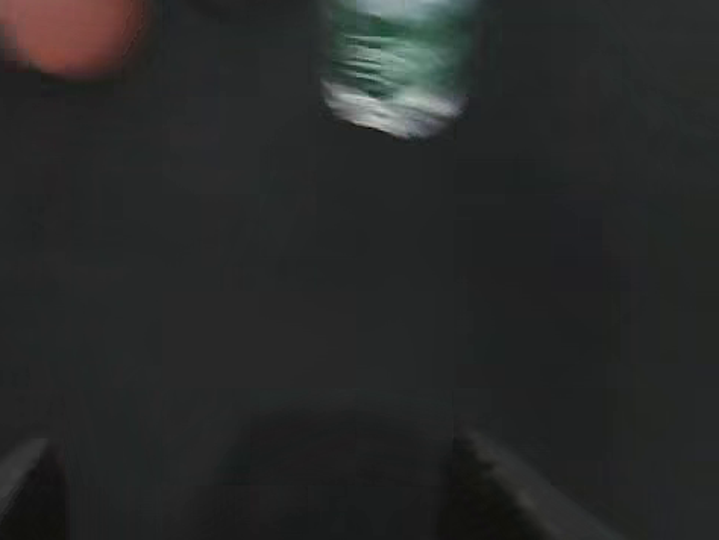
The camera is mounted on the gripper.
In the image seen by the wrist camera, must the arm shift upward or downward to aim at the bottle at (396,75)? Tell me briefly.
Should be up.

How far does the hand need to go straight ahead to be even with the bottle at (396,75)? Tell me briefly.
Approx. 294 mm.

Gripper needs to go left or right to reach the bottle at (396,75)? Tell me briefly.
The bottle at (396,75)? right.

